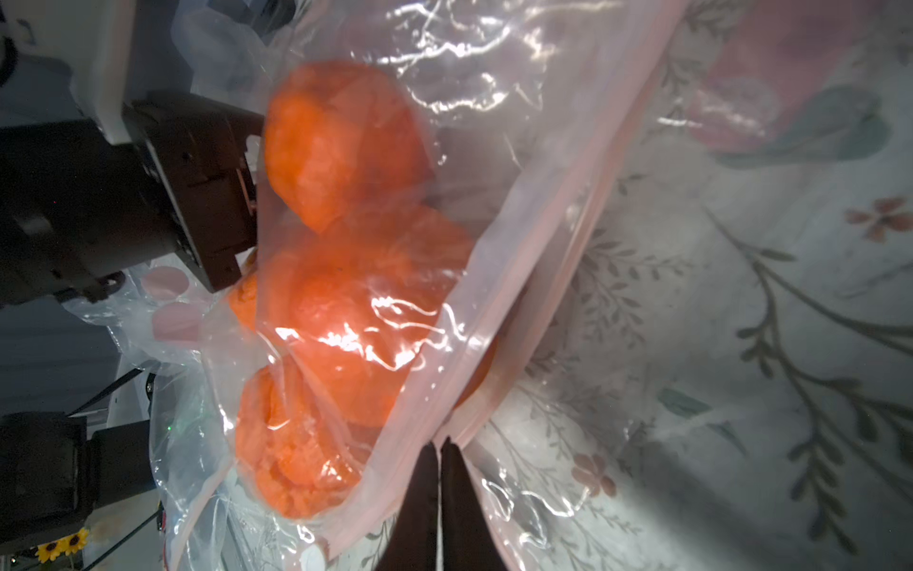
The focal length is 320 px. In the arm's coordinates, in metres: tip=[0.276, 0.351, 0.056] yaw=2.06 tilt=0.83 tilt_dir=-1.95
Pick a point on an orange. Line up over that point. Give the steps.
Orange: pixel (344, 147)
Spot straight below the gripper: (507, 425)
Error right in the image ≈ -0.028 m
Error up in the image ≈ 0.093 m
Image right, in the arm's axes = (cos(yaw), sin(yaw)) = (cos(2.06), sin(2.06)) = (-0.470, 0.883)
Image up, in the arm's axes = (-sin(yaw), cos(yaw)) = (-0.883, -0.470)
Move = error right × image right + error up × image up = -0.028 × (-0.470, 0.883) + 0.093 × (-0.883, -0.470) = (-0.069, -0.068) m
Target = tip + move = (0.276, 0.351) + (-0.069, -0.068) = (0.207, 0.283) m
Length of the move = √((-0.069)² + (-0.068)²) = 0.097 m
Lined up already (within 0.02 m)? 0.097 ≥ 0.02, so no
